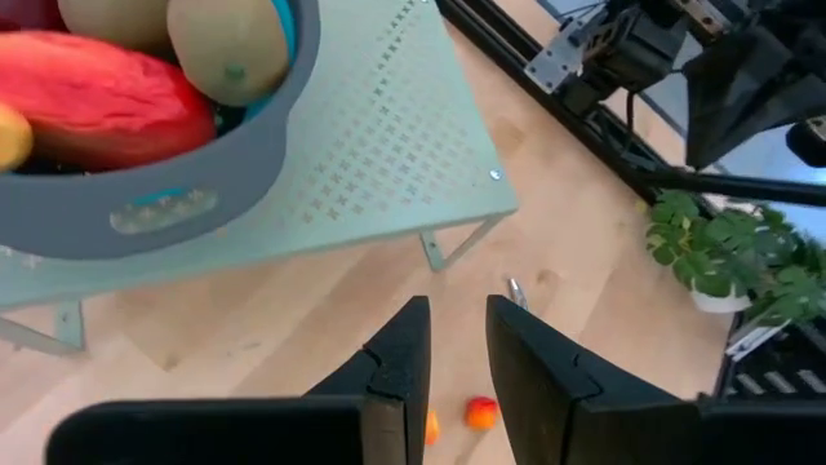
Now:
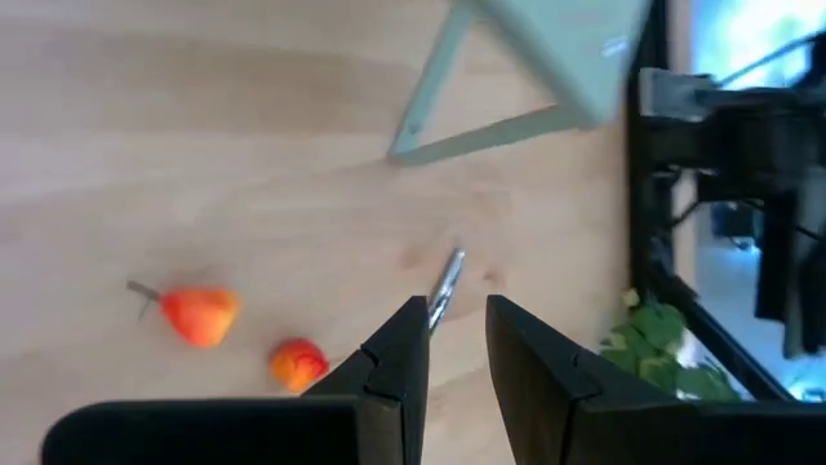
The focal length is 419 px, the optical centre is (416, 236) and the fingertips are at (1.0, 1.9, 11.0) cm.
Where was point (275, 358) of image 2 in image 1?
[469, 419]
